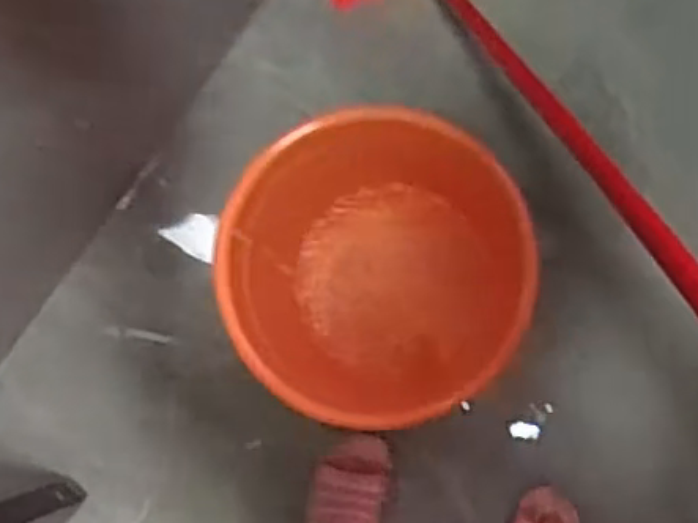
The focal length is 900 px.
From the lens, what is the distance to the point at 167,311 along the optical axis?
4.154 feet

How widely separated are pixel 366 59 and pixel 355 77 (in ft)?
0.10

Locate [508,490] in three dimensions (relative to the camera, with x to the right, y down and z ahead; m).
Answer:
(0.213, 0.307, 1.204)

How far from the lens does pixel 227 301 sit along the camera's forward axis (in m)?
0.94

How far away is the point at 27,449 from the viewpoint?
126.5cm

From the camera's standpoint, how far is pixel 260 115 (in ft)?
4.19

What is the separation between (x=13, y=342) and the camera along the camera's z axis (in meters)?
1.26

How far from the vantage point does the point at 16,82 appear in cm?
94.2

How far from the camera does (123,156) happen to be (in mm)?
1198

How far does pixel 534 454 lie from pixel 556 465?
1.32 inches

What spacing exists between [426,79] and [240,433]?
0.58 meters

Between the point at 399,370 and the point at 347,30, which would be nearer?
the point at 399,370

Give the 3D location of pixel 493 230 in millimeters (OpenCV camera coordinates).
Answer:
(179, -38, 1111)

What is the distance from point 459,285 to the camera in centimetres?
114.5

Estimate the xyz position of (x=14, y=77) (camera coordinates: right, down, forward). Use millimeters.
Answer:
(-341, -188, 936)

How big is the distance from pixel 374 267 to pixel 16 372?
527 mm

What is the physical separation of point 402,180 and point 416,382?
25.6 cm

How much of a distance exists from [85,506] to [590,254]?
2.520ft

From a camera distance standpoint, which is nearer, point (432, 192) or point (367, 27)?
point (432, 192)

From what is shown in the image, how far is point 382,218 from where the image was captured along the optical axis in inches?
45.97
